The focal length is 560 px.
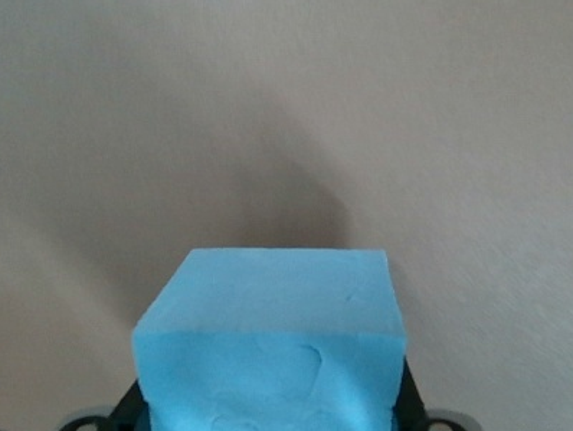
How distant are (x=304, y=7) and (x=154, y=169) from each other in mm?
76

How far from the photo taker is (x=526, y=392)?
210mm

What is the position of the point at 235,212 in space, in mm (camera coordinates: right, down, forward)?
(-18, -1, 200)

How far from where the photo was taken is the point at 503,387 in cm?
21.0

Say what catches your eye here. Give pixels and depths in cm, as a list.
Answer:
- light blue cube (269, 405): 12.6 cm

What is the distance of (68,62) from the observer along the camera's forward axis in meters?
0.192

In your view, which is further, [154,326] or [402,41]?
[402,41]

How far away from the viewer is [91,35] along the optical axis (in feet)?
0.620

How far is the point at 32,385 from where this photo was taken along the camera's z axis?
0.218 meters

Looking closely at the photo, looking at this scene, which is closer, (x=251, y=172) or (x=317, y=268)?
(x=317, y=268)

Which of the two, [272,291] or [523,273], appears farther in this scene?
[523,273]

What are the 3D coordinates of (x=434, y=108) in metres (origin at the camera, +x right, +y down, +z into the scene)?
(0.051, -0.037, 0.189)

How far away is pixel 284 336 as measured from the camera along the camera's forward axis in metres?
0.122

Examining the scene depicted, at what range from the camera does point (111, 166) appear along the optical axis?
198 millimetres

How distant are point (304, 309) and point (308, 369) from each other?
0.015 m

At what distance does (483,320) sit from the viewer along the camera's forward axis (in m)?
0.205

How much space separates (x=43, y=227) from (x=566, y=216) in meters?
0.187
